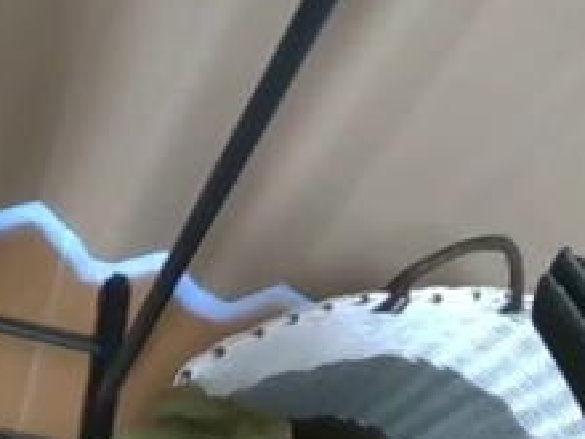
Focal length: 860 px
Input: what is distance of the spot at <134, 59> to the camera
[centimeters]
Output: Roughly 98.5 cm.
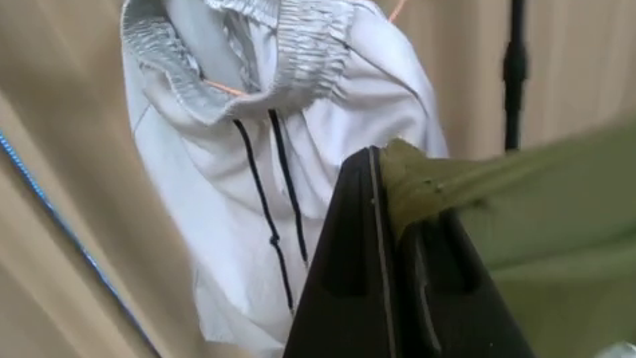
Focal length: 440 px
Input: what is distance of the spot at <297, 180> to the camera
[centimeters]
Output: Roughly 36.3 cm.
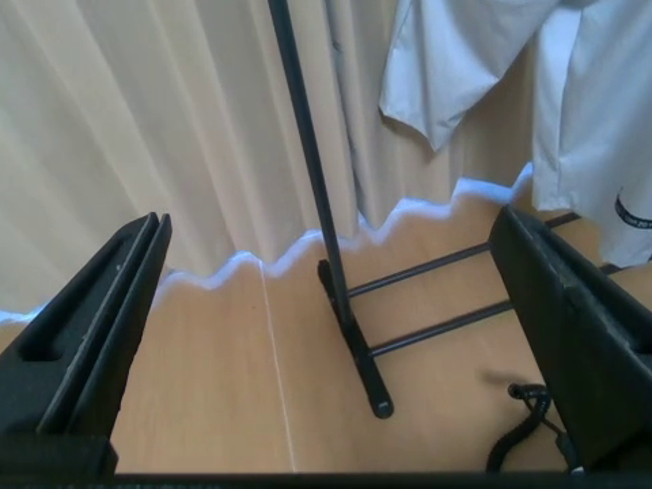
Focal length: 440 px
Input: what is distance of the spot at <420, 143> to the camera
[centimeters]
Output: Roughly 102.7 cm.
